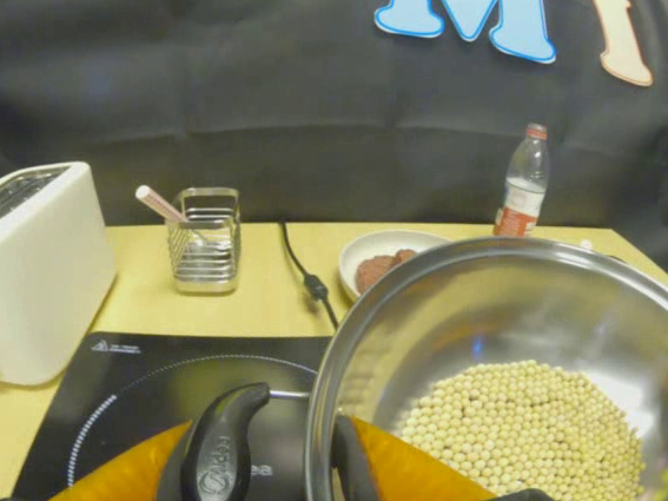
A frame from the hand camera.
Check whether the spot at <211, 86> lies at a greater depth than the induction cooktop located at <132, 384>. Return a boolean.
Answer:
True
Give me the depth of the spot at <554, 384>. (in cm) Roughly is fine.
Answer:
Estimated at 23 cm.
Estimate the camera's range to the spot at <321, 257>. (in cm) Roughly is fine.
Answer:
Roughly 52 cm.
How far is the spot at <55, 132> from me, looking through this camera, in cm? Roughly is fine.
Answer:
I'd estimate 43 cm.
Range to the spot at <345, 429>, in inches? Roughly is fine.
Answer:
Estimated at 5 in.
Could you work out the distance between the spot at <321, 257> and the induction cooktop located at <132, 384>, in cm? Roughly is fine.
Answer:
They're about 34 cm apart.
